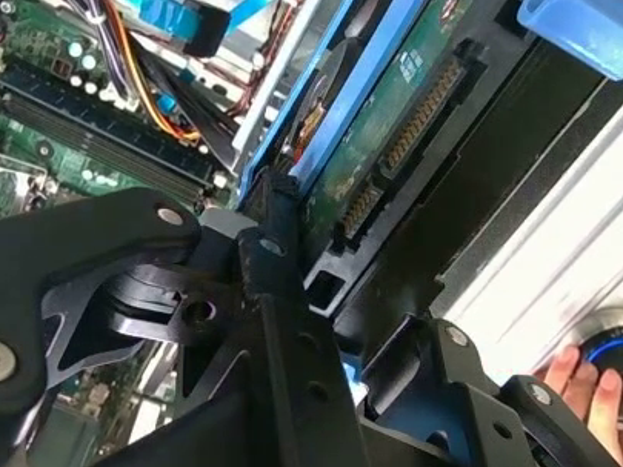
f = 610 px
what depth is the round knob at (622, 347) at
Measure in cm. About 43.2 cm.
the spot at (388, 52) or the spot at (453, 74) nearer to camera The spot at (453, 74).
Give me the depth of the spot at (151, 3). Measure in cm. About 17.3 cm.
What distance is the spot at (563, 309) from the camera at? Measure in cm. About 45.6 cm.
